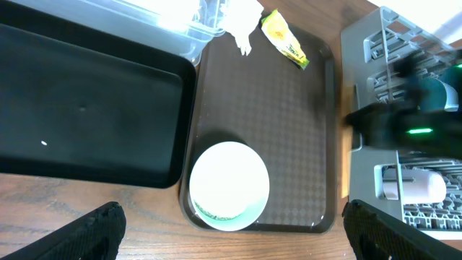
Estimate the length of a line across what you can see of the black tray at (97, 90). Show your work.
Real span: about 18.9 cm
Edges: (84, 179), (99, 31)
Span in pixels = sqrt((99 - 84)^2 + (179 - 31)^2) = 149 px
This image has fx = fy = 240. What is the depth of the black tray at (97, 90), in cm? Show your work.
Depth = focal length * real span / span in pixels = 240 * 18.9 / 149 = 30.4 cm
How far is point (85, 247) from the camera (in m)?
0.072
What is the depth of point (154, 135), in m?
0.335
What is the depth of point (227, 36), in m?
0.423
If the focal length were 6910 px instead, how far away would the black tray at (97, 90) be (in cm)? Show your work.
Depth = focal length * real span / span in pixels = 6910 * 18.9 / 149 = 876.5 cm
